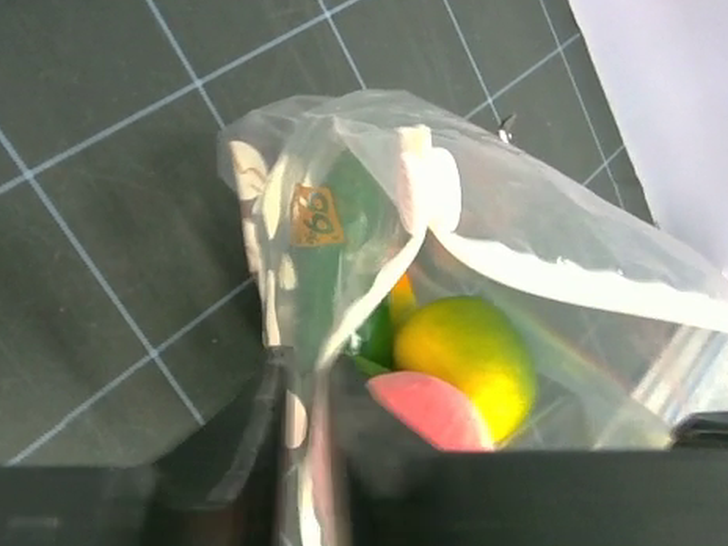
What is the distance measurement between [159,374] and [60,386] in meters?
0.049

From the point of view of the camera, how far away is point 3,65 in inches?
10.97

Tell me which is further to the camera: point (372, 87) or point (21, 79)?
point (372, 87)

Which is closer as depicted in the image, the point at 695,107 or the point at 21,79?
the point at 21,79

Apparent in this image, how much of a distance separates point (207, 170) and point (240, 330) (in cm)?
9.2

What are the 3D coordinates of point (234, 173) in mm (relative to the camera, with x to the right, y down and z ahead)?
(-72, -55, 337)

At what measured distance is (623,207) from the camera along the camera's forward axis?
57.8cm

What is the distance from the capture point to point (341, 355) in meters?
0.133

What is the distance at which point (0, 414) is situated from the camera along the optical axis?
10.74 inches

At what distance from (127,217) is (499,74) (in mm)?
309

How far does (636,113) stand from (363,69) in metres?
0.321

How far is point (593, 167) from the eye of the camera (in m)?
0.551

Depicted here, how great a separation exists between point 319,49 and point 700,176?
1.375 ft

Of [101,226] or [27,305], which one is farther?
[101,226]

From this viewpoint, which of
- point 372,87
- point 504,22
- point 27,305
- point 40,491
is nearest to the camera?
point 40,491

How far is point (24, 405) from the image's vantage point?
27.9 centimetres

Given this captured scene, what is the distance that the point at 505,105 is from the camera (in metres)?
0.485

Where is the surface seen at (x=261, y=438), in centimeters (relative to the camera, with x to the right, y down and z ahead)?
(-1.5, 2.4, 8.8)

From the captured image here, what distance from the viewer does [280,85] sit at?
1.206 feet

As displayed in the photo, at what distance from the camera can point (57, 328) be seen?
11.36 inches

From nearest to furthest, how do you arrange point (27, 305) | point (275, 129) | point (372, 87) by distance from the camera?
point (27, 305) → point (275, 129) → point (372, 87)

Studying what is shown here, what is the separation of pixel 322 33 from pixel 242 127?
90 millimetres

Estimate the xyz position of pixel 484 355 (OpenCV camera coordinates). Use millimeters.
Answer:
(52, 36, 275)
